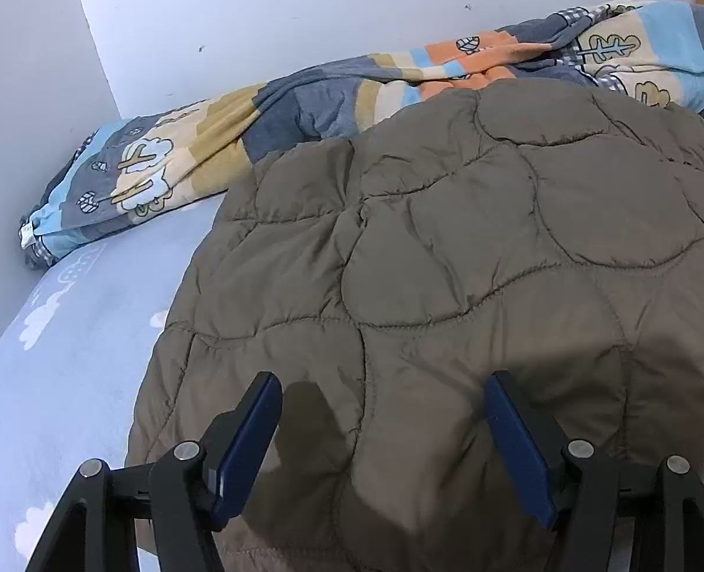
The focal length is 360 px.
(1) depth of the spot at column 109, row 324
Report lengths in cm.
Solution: The depth is 36.3 cm.
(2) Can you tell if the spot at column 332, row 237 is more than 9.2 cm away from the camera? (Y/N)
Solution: Y
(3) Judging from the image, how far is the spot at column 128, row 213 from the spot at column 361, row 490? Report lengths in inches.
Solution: 24.9 in
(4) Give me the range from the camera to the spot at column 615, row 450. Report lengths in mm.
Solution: Around 82 mm.
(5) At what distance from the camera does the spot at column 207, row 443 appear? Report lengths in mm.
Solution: Approximately 78 mm.
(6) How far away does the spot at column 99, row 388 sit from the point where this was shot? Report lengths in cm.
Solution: Roughly 28.7 cm from the viewpoint.
